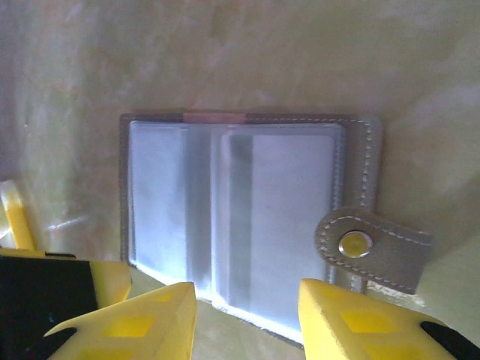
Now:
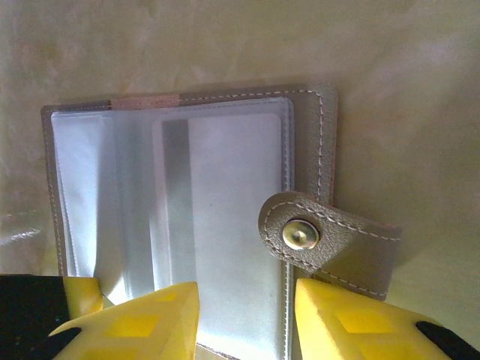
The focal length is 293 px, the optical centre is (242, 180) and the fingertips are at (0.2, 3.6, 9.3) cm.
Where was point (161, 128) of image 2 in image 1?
[229, 141]
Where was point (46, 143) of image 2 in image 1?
[121, 146]
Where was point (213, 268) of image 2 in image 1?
[266, 259]
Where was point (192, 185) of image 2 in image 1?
[253, 190]
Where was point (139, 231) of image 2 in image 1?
[201, 225]
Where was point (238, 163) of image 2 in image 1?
[295, 175]
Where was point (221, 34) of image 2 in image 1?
[284, 67]
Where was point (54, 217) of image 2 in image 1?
[121, 208]
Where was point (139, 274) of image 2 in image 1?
[199, 259]
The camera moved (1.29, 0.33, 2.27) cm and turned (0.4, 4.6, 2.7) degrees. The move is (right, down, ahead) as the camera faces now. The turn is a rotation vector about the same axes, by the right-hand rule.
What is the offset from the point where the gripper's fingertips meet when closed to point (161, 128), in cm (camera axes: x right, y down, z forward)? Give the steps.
Same point in image 1: (229, 141)
Lens distortion: small
Corrected for the turn = (229, 141) rotated by (-0.4, -4.6, -2.7) degrees = (204, 144)
Parallax in x = 204 − 161 = 43 px
Pixels from centre = 204 − 242 = -38 px
Depth = (focal length × move right − pixels from centre × move ahead) ÷ parallax = (293 × 1.29 − (-38) × 2.27) ÷ 43 = (377.97 − (-86.26)) ÷ 43 = 464.23 ÷ 43 = 10.8 cm
Right of the camera = (x − centre x) × depth ÷ focal length = (161 − 242) × 10.8 ÷ 293 = -3.0 cm
Down from the camera = (y − centre y) × depth ÷ focal length = (128 − 180) × 10.8 ÷ 293 = -1.9 cm
From the fingertips = (right, down, depth) − fingertips = (-3.0, -1.9, 10.8) − (0.2, 3.6, 9.3) = (-3.2, -5.5, 1.5) cm
Would closing now pinch that exact spot? no
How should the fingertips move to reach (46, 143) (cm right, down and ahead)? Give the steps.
Same point in image 1: (121, 146)
Lens distortion: small
Corrected for the turn = (121, 146) rotated by (-0.4, -4.6, -2.7) degrees = (91, 153)
Parallax in x = 91 − 46 = 45 px
Pixels from centre = 91 − 242 = -151 px
Depth = (focal length × move right − pixels from centre × move ahead) ÷ parallax = (293 × 1.29 − (-151) × 2.27) ÷ 45 = (377.97 − (-342.77)) ÷ 45 = 720.74 ÷ 45 = 16.0 cm
Right of the camera = (x − centre x) × depth ÷ focal length = (46 − 242) × 16.0 ÷ 293 = -10.7 cm
Down from the camera = (y − centre y) × depth ÷ focal length = (143 − 180) × 16.0 ÷ 293 = -2.0 cm
From the fingertips = (right, down, depth) − fingertips = (-10.7, -2.0, 16.0) − (0.2, 3.6, 9.3) = (-10.9, -5.6, 6.7) cm
Would closing now pinch that exact spot? no
